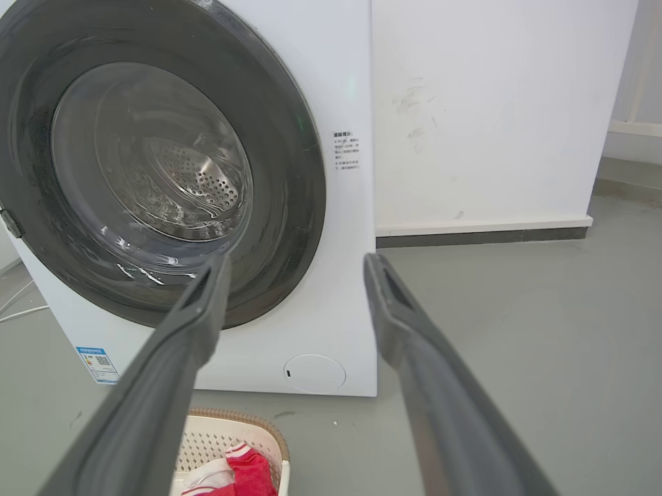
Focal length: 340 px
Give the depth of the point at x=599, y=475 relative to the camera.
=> Its depth is about 21.7 inches.
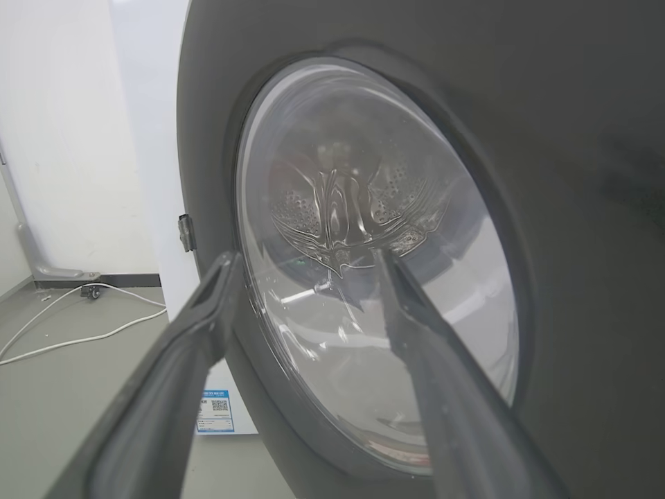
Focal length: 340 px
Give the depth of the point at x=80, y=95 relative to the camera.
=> Its depth is about 34.0 inches.
